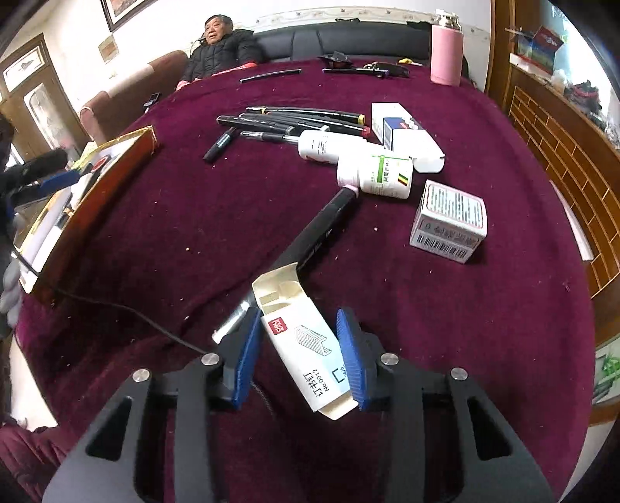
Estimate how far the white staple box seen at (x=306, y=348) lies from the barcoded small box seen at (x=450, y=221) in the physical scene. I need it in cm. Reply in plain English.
Best guess: 10.8 cm.
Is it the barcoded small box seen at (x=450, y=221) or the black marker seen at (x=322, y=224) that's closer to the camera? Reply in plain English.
It's the barcoded small box.
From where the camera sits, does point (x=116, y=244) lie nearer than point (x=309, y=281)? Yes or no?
no
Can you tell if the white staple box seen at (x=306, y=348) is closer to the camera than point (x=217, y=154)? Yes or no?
yes
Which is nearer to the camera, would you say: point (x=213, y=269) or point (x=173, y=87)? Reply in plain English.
Point (x=213, y=269), it seems.
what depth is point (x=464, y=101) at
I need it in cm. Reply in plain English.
Its depth is about 27.8 cm.
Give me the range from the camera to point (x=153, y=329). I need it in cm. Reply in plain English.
It's 14.8 cm away.
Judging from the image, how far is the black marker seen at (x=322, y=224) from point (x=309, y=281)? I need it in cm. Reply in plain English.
I'd say 3.9 cm.
